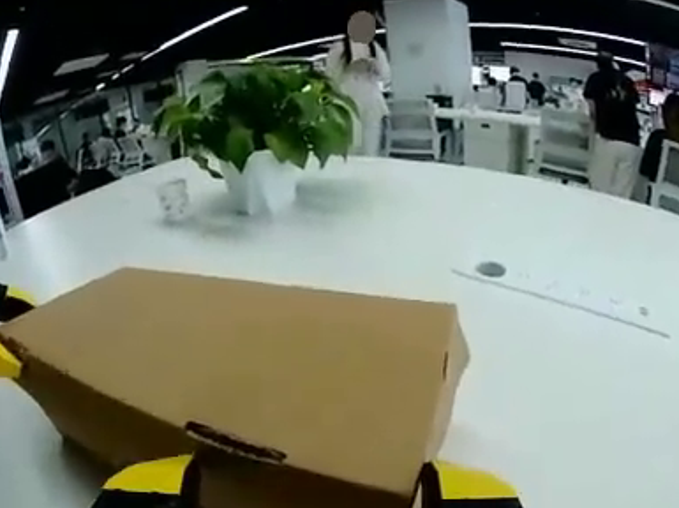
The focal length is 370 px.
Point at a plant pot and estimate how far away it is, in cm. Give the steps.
Position in the image: (261, 189)
Edge pixels: (229, 194), (299, 170)
Apparent size = sqrt((299 - 229)**2 + (194 - 170)**2) = 74 px
True size ~ 14.9 cm
Depth = focal length * true size / apparent size = 370 * 14.9 / 74 = 74.5 cm
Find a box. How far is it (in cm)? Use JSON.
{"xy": [313, 395], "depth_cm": 13.2}
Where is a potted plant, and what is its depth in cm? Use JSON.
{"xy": [258, 119], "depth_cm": 58.0}
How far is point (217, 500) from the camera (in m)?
0.14
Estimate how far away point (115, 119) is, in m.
4.96
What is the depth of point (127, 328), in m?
0.19
